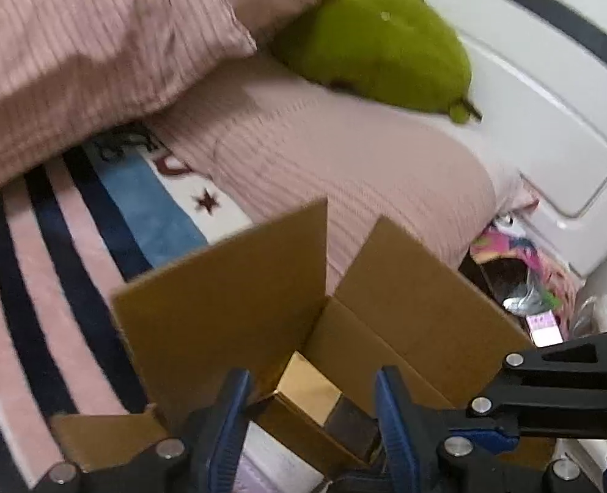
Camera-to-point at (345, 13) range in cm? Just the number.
49.4
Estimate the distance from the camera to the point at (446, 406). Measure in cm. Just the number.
21.2
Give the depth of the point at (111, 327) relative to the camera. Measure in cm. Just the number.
29.3
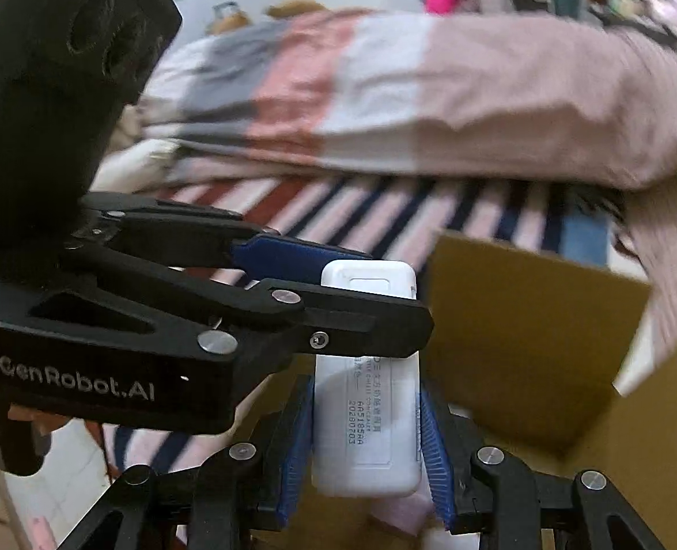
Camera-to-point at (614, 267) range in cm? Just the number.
34.0
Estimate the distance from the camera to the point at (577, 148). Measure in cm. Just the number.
35.9
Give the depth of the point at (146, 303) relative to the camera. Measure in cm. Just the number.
7.2
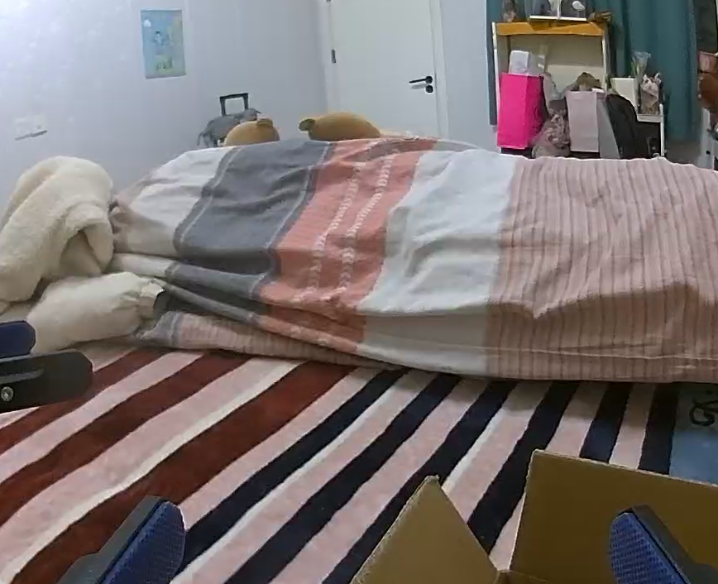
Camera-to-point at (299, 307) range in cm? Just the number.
68.0
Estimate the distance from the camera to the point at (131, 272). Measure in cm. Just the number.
82.8
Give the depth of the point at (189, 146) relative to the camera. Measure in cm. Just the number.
270.5
